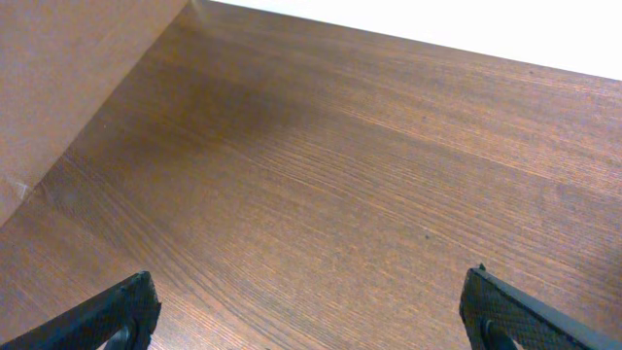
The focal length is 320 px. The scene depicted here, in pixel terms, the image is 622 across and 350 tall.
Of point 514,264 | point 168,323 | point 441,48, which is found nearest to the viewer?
point 514,264

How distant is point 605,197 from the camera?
307mm

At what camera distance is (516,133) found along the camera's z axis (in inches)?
13.88

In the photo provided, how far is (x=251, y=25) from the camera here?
1.719 feet

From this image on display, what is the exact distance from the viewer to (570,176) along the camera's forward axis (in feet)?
1.055

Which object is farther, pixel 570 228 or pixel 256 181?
pixel 256 181

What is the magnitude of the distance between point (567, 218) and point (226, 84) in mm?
453

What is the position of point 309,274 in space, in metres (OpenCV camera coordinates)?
(-0.003, 0.104, 0.332)

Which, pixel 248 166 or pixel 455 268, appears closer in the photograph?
pixel 455 268

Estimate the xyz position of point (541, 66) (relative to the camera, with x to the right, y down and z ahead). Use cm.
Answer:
(28.2, -13.4, 38.3)

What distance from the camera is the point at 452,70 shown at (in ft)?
1.334

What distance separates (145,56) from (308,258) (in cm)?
46.0

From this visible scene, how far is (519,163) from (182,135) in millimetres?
427

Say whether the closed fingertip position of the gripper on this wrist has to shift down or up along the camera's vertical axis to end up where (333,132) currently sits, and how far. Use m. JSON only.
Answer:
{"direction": "up", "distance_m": 0.088}

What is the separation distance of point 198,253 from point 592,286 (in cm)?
39.2

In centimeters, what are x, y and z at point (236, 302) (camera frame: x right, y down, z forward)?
(-8.0, 13.5, 33.4)

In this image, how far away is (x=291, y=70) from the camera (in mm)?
462

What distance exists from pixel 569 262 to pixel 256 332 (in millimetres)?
306

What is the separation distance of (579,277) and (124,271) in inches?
18.79

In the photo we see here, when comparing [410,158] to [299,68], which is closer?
[410,158]

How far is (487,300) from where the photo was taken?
0.082m

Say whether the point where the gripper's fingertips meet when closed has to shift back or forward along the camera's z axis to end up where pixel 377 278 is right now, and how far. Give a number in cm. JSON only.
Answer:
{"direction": "forward", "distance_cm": 22.2}

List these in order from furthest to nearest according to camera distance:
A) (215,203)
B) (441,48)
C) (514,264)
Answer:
(441,48) → (215,203) → (514,264)

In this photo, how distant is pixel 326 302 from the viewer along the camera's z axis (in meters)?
0.317

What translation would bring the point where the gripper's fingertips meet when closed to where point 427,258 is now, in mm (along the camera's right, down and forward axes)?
(117, 49, 221)

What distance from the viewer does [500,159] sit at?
0.344m

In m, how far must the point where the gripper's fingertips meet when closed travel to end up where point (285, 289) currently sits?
0.252
